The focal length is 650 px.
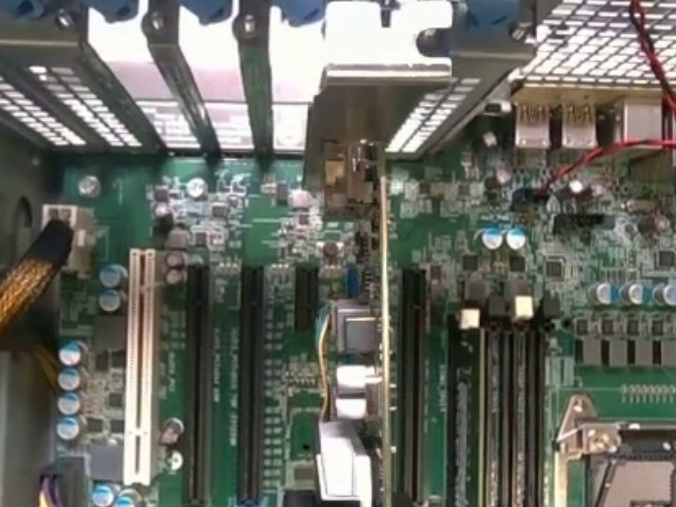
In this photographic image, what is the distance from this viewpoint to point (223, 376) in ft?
0.800

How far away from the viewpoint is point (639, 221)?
0.863ft

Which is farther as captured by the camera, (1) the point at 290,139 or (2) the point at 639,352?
(2) the point at 639,352

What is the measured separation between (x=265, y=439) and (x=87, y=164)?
4.98 inches

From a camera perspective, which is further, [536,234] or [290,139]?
[536,234]

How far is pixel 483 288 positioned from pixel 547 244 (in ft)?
0.106

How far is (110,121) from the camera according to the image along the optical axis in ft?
0.671

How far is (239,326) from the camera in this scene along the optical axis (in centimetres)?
24.4

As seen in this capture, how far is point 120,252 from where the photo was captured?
244 mm

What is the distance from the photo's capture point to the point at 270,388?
9.64 inches

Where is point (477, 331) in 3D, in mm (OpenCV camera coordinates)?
(52, 29, 246)

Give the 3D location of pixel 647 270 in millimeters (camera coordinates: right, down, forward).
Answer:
(123, 7, 262)

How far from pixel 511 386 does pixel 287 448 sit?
0.089 metres

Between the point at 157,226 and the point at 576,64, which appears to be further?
the point at 157,226

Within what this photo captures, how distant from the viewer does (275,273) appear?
24.9 cm

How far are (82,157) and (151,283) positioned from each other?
0.059 meters

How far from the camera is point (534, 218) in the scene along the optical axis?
0.852 ft
